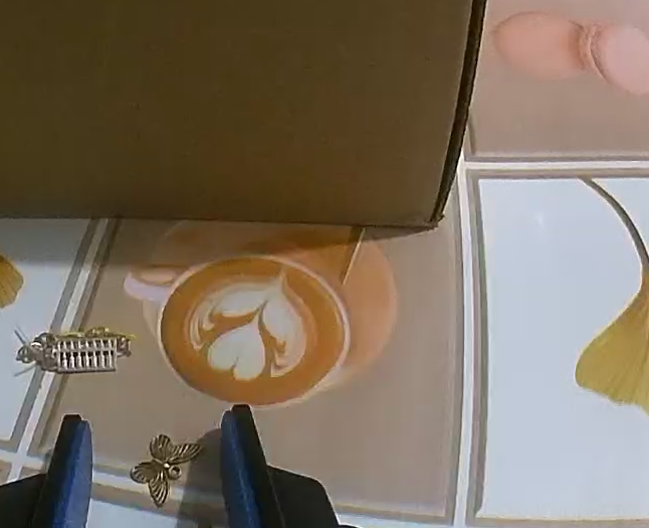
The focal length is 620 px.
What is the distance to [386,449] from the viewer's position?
12.9 centimetres

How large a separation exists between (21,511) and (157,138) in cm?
8.8

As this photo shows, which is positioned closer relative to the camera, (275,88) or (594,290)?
(275,88)

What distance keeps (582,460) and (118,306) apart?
117 mm

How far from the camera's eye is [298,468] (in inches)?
4.94

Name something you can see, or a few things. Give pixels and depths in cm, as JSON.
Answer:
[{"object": "gold bar charm", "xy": [86, 348], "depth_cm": 14.0}, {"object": "gold butterfly charm", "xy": [163, 468], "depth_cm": 12.4}, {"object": "table", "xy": [609, 421], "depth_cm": 12.8}]

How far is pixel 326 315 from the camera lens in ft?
0.484

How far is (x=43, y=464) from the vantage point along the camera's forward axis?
122 mm

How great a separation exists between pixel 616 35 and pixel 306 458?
17.9 cm

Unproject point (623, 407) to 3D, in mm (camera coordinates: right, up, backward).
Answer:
(71, -31, -129)

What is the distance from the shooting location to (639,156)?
167 millimetres

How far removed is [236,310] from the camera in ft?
0.484

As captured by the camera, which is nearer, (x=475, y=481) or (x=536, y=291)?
(x=475, y=481)

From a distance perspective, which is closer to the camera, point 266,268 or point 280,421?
point 280,421

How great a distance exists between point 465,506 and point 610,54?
15.6 cm

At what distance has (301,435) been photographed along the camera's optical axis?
0.130 m

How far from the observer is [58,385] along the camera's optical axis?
0.134 m

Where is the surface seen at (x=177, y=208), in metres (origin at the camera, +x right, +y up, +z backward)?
(-0.038, 0.015, -0.158)
